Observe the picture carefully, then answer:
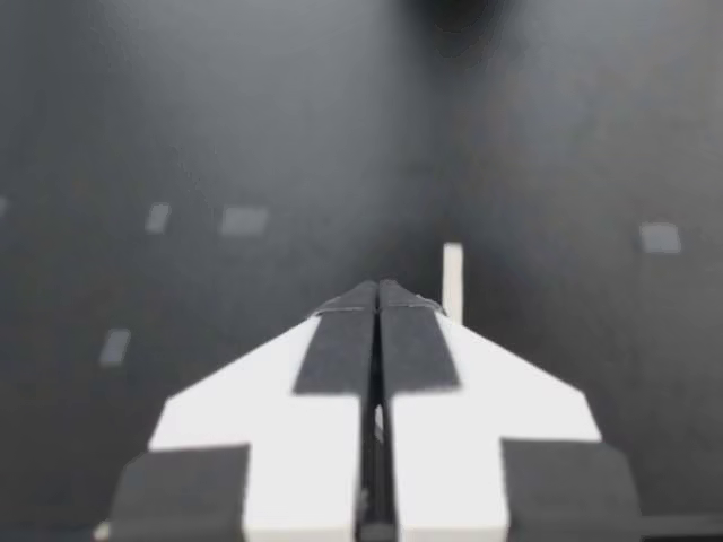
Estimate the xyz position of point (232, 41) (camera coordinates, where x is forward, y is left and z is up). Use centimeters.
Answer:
(45.9, 9.7, 14.4)

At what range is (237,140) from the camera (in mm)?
403

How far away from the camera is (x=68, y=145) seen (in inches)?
15.91

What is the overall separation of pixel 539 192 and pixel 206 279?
0.17 metres

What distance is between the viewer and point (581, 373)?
311 millimetres

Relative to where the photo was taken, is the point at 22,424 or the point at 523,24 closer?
the point at 22,424

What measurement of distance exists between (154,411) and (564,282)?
0.633 feet

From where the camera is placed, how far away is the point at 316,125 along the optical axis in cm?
40.9

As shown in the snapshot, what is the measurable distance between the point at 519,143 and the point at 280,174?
131 mm

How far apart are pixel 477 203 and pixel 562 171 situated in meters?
0.05

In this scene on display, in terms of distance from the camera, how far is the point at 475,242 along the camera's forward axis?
0.36 metres

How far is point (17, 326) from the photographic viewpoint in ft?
1.09

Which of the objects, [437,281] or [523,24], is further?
[523,24]

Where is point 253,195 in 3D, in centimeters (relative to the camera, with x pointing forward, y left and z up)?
(37.7, 6.8, 3.7)

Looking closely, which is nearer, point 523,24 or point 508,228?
point 508,228

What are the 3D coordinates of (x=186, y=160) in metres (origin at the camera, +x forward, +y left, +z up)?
(0.394, 0.108, 0.058)

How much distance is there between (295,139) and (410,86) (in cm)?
7.9

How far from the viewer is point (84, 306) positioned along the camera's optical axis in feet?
1.11

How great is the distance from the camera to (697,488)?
280 mm

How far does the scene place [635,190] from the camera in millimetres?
375

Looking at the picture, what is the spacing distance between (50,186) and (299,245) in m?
0.14
